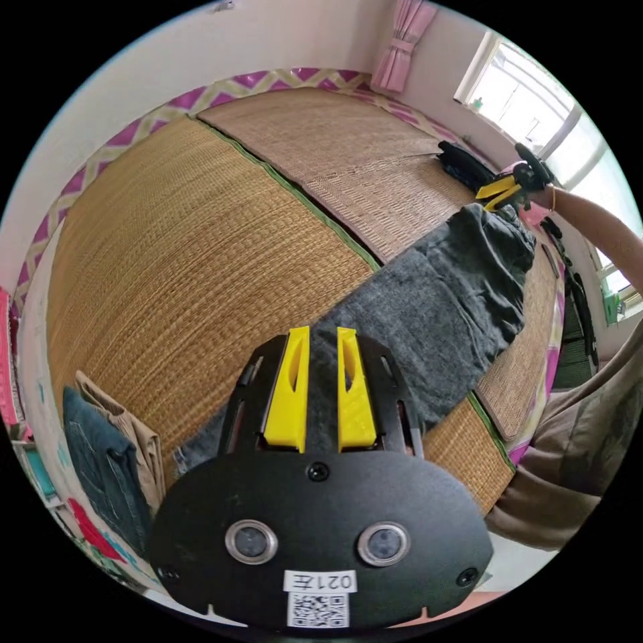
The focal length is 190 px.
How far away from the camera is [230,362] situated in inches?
6.84

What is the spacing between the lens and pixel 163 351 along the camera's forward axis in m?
0.167

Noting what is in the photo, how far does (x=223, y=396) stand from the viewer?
16.3 centimetres

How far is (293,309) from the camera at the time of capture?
194 mm

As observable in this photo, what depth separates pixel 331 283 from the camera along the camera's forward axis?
20.4 centimetres

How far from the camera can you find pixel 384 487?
41 mm

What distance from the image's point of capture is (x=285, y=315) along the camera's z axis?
0.629 feet

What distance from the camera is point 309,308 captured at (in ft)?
0.643

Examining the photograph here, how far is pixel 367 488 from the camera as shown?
0.041 metres
